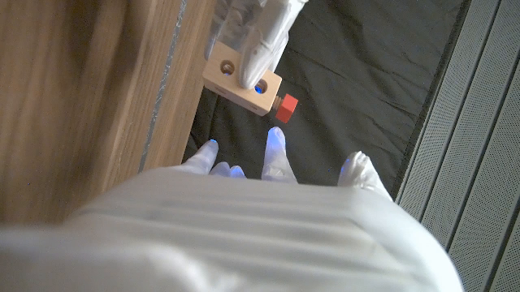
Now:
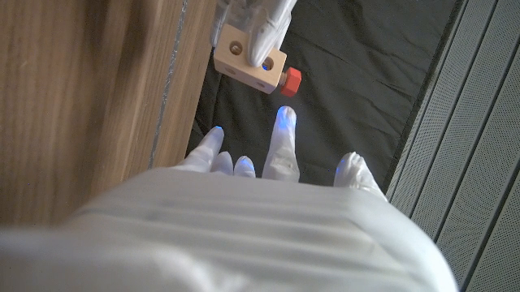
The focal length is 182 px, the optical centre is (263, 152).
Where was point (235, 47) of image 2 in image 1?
[227, 66]
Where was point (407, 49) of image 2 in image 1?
[408, 68]
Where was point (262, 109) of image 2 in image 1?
[260, 124]
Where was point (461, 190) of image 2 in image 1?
[466, 210]
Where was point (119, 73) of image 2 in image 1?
[98, 90]
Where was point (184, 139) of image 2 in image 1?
[177, 155]
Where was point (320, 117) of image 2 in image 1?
[320, 134]
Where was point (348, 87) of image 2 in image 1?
[348, 104]
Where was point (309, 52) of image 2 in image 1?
[309, 69]
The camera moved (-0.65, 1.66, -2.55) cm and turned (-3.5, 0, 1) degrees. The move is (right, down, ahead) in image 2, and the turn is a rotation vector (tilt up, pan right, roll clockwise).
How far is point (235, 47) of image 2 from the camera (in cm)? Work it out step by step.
Same point in image 1: (227, 66)
Lens distortion: small, but non-square pixels can throw off triangulation
Depth: about 15.9 cm
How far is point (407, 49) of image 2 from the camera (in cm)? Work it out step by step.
Same point in image 1: (408, 68)
Lens distortion: small, but non-square pixels can throw off triangulation
Depth: about 67.9 cm
